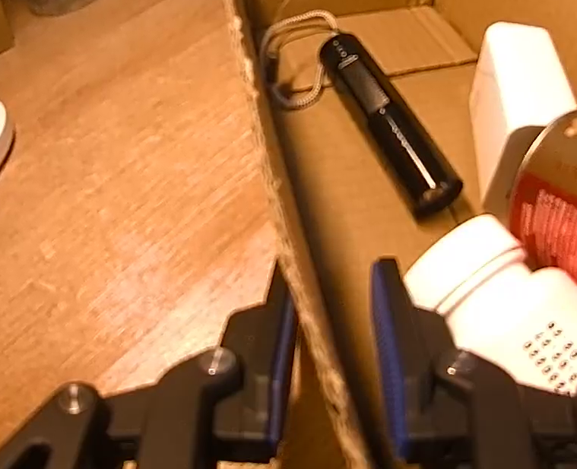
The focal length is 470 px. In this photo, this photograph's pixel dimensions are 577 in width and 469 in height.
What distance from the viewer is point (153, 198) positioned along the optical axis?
171mm

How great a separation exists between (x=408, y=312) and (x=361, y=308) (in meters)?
0.048

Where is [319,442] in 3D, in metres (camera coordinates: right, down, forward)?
(0.008, 0.059, 0.123)

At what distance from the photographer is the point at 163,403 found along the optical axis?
73mm

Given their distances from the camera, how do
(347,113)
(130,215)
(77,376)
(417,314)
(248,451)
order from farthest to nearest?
(347,113)
(130,215)
(77,376)
(417,314)
(248,451)

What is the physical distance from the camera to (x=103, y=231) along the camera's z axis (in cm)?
16.2

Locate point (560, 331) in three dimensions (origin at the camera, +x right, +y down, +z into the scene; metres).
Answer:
(0.058, 0.023, 0.088)

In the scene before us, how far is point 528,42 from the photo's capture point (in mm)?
138

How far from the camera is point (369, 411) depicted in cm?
12.6

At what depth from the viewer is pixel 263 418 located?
7.5 cm

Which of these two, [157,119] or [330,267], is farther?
[157,119]

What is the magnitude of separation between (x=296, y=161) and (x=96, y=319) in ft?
0.306

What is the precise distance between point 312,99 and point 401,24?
75 mm

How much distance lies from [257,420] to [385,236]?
0.317 feet

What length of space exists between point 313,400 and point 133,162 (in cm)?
11.5

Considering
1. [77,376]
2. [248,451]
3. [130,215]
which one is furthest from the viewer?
[130,215]

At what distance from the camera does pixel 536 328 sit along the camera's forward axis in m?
0.090

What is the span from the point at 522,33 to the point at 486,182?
0.186 ft

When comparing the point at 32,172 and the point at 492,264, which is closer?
the point at 492,264

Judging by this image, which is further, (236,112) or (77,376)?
(236,112)

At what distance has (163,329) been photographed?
14.2 centimetres

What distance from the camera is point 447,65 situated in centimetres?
20.1

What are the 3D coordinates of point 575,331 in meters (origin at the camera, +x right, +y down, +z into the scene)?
(0.061, 0.024, 0.087)
